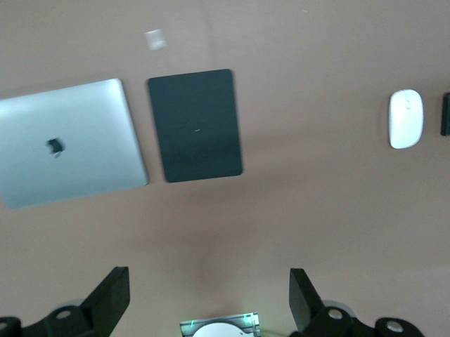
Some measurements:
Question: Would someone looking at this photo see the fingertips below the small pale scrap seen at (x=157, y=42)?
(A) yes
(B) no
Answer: (A)

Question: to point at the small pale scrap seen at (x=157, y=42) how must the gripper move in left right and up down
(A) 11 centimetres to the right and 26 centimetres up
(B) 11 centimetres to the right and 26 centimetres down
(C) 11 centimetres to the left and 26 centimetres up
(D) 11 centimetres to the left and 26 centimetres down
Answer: (C)

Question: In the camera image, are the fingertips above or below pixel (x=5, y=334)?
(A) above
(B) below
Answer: (A)

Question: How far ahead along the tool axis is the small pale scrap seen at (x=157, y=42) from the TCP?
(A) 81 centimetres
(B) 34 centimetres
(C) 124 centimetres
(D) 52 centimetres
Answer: (B)

